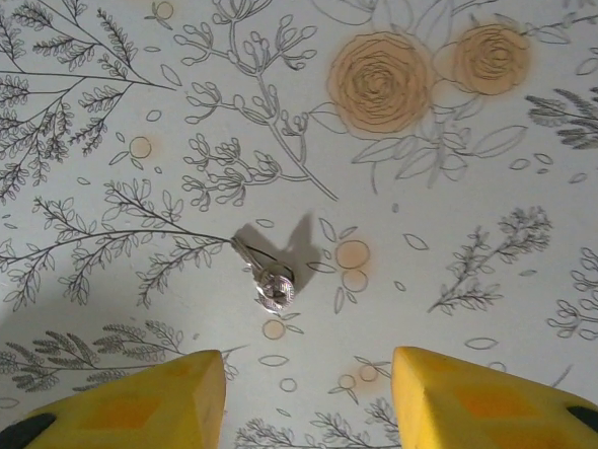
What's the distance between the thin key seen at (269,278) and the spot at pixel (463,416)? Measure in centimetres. 9.9 centimetres
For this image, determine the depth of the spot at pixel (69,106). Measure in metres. 0.161 metres
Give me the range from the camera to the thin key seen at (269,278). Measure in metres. 0.154 metres
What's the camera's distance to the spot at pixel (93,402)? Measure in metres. 0.069 metres
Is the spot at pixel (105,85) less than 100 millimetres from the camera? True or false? false
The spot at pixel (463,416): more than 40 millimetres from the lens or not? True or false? true
